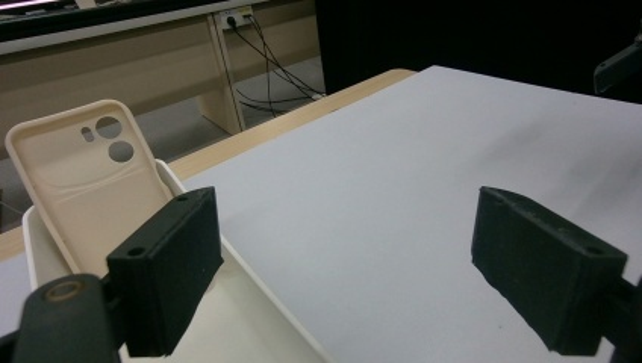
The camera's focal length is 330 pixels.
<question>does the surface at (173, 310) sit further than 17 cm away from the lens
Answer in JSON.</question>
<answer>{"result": false}</answer>
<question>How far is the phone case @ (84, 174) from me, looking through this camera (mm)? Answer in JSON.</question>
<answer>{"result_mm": 250}</answer>
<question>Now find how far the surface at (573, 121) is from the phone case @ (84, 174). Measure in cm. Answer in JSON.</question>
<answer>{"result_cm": 56.4}</answer>
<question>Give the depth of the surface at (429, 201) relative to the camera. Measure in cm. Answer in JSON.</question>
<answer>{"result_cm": 34.5}</answer>
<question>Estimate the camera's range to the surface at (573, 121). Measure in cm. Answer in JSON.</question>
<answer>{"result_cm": 44.3}</answer>
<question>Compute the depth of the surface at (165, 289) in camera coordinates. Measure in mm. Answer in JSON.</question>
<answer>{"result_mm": 68}</answer>
